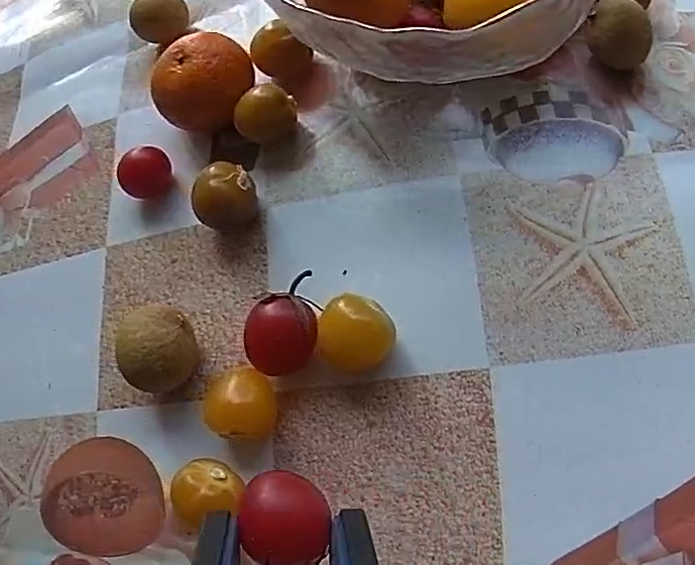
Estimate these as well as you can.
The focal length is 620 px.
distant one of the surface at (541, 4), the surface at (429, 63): surface at (429, 63)
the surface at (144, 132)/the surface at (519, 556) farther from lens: surface at (144, 132)
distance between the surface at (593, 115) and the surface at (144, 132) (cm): 17.1
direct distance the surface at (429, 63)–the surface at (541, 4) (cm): 4.0
